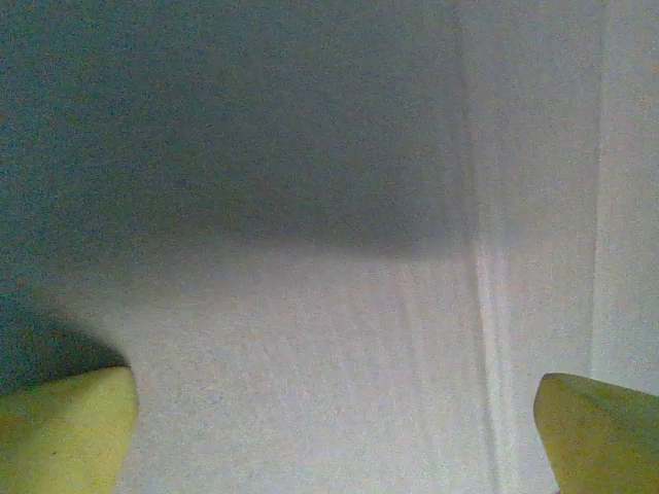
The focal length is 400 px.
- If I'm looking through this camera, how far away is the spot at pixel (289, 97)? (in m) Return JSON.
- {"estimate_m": 0.088}
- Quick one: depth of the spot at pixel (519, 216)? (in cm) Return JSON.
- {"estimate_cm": 12.4}
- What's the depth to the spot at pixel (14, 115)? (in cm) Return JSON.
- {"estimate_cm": 7.1}
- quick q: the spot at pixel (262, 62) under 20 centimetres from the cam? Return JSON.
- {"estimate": true}
